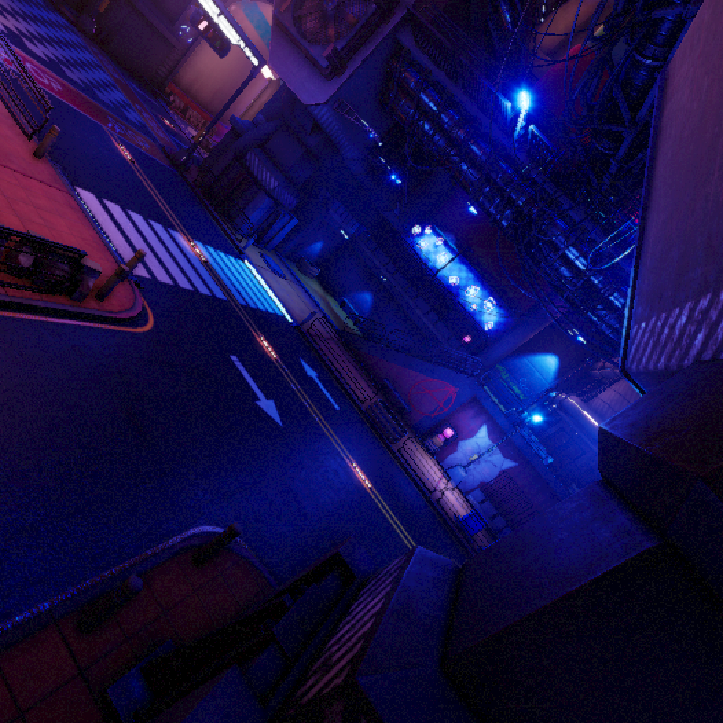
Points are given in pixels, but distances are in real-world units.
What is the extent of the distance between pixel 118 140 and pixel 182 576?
824 inches

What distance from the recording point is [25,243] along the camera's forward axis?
772 centimetres

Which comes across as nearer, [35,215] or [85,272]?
[85,272]

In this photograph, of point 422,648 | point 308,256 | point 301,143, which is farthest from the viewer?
point 308,256

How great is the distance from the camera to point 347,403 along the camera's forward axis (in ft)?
68.0

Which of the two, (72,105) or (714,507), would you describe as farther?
(72,105)

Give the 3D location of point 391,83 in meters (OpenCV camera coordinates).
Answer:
(1.39, -13.98, 23.24)

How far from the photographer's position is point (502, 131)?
19.6m

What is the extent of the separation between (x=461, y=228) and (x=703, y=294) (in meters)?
36.9

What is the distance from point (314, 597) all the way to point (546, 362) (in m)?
42.1

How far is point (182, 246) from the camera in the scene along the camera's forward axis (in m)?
17.5

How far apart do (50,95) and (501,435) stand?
87.0 feet

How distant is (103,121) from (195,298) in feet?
39.9

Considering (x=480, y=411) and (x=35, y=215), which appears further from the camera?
(x=480, y=411)

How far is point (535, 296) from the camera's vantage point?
2083cm

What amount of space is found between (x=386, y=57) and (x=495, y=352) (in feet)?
75.2

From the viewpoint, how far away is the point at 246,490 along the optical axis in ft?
33.1

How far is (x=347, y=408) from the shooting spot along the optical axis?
20.2 m

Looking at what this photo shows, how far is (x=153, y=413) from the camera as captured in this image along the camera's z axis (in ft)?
30.5

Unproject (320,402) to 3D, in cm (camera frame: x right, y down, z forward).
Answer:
(-173, 173, 1806)

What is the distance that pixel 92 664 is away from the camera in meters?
4.97

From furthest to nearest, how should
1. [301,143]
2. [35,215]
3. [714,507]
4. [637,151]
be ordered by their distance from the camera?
[301,143]
[637,151]
[35,215]
[714,507]

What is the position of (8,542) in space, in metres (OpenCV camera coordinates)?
(-4.61, 2.36, 5.32)
